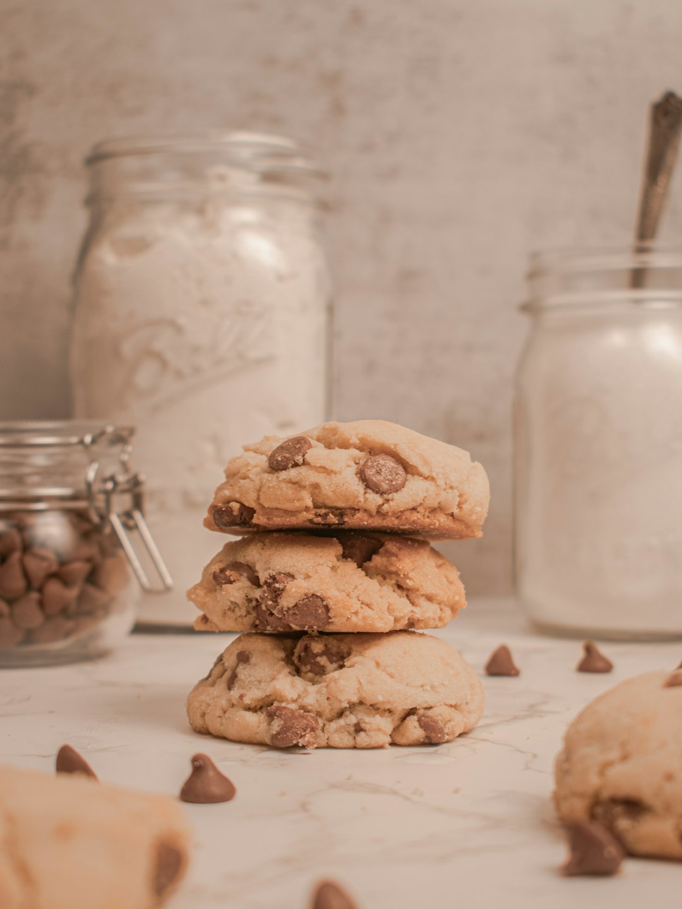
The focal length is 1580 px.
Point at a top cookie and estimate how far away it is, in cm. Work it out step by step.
Location: (352, 483)
Edge pixels: (216, 491), (485, 483)
Apparent size = √((485 − 216)² + (491 − 483)²) = 269 px
True size ≈ 6.7 cm
Depth = focal length × true size ÷ apparent size = 1580 × 6.7 ÷ 269 = 39.4 cm
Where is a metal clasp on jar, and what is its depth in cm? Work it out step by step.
Location: (125, 516)
Edge pixels: (90, 435), (159, 592)
Apparent size = √((159 − 90)² + (592 − 435)²) = 171 px
True size ≈ 5.5 cm
Depth = focal length × true size ÷ apparent size = 1580 × 5.5 ÷ 171 = 50.8 cm
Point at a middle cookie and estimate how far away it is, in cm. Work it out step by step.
Location: (326, 584)
Edge pixels: (187, 592), (460, 584)
Apparent size = √((460 − 187)² + (592 − 584)²) = 273 px
True size ≈ 6.9 cm
Depth = focal length × true size ÷ apparent size = 1580 × 6.9 ÷ 273 = 39.9 cm
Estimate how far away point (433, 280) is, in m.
0.659
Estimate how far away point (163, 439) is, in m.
0.548
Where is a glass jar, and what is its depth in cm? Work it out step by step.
Location: (198, 318)
Edge pixels: (180, 623), (213, 136)
Apparent size = √((213 − 180)² + (623 − 136)²) = 488 px
True size ≈ 17.0 cm
Depth = focal length × true size ÷ apparent size = 1580 × 17.0 ÷ 488 = 55.0 cm
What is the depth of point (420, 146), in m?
0.656
